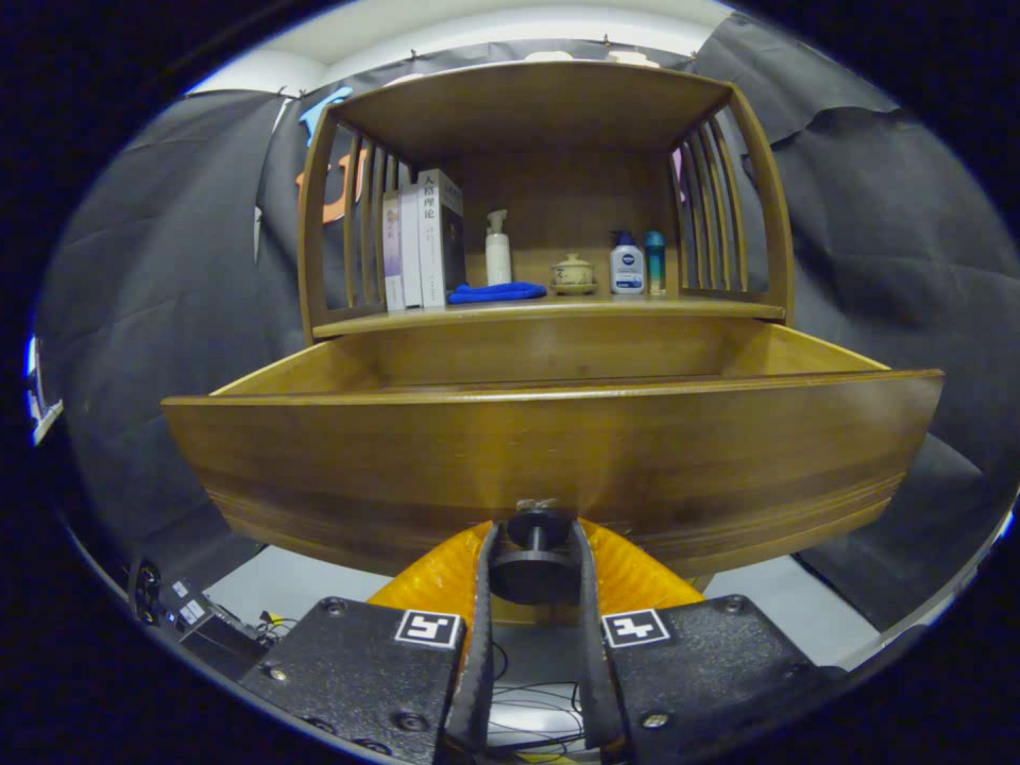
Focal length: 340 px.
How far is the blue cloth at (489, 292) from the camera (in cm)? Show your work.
Physical span ~ 15.0 cm
Edges: (452, 294), (545, 290)
Span in pixels = sqrt((545 - 452)**2 + (294 - 290)**2) = 93 px
Distance from the camera = focal length * physical span / span in pixels = 340 * 15.0 / 93 = 54.8 cm
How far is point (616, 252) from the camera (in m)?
0.58
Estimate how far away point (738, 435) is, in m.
0.13
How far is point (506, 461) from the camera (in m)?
0.14
